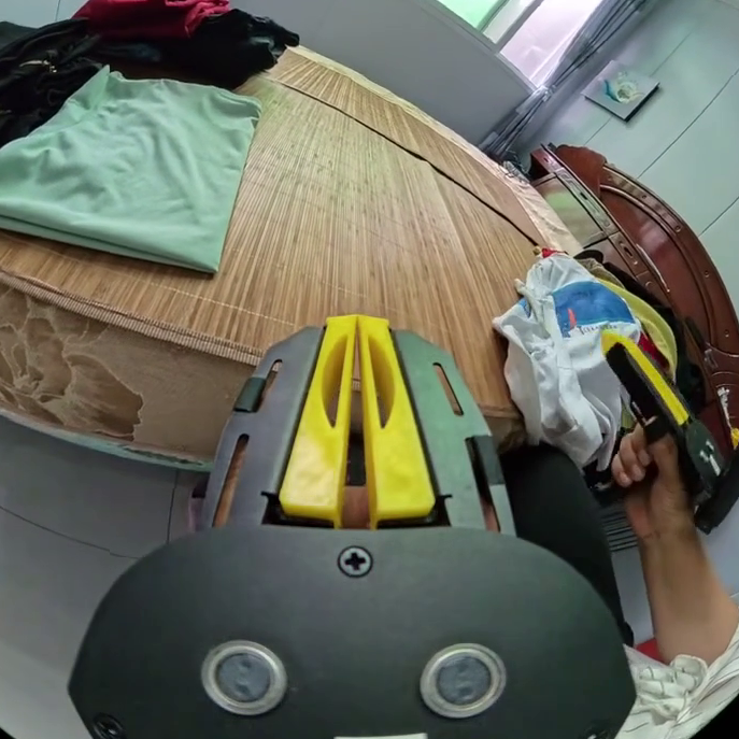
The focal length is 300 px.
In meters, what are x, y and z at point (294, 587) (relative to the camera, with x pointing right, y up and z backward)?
(-0.013, -0.041, -0.047)

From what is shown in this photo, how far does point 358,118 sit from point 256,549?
1091 mm

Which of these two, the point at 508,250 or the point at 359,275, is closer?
the point at 359,275

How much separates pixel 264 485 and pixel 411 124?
155.8 cm

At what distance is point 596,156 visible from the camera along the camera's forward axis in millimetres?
1600

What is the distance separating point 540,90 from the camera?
1746 mm

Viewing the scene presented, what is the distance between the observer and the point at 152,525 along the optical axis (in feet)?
1.94

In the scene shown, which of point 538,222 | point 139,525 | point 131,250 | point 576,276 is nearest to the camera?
point 131,250

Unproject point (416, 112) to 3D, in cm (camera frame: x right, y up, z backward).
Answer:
(29.9, 148.1, -134.6)

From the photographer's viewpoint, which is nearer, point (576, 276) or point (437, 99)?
point (576, 276)

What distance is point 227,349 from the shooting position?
10.14 inches

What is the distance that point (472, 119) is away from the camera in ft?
6.82

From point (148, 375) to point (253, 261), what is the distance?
0.555 feet

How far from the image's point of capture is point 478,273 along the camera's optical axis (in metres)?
0.64

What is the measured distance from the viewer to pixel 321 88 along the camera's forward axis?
29.84 inches

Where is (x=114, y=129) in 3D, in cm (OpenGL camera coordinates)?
(-37.9, 33.7, -24.9)

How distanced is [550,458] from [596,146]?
2.74m

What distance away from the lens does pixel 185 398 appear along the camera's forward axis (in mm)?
267

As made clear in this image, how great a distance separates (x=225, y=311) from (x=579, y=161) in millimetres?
2812

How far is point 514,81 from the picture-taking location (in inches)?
67.74

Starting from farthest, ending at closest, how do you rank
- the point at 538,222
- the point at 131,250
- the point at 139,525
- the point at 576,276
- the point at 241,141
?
1. the point at 538,222
2. the point at 576,276
3. the point at 139,525
4. the point at 241,141
5. the point at 131,250

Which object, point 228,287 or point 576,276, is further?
point 576,276
